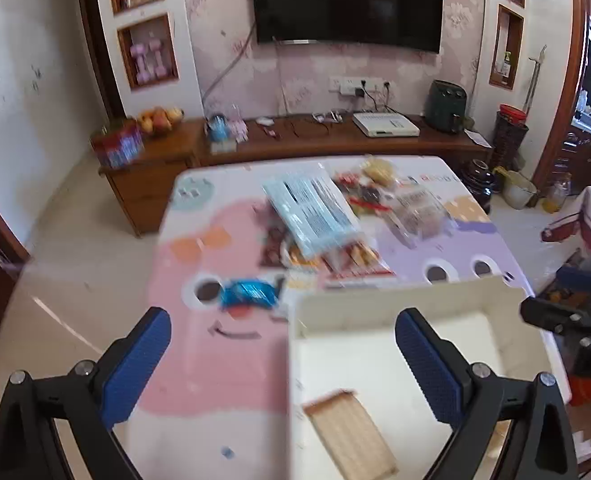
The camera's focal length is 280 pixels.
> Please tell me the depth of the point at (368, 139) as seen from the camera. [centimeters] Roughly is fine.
It's about 132 centimeters away.
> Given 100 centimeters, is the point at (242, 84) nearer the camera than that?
no
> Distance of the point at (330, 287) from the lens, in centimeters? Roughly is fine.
I'd estimate 37 centimeters.
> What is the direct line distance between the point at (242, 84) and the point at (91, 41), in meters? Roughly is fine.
That's roughly 1.96 meters.
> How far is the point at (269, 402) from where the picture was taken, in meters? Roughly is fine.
That's 0.29 meters.
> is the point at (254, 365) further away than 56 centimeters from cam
no
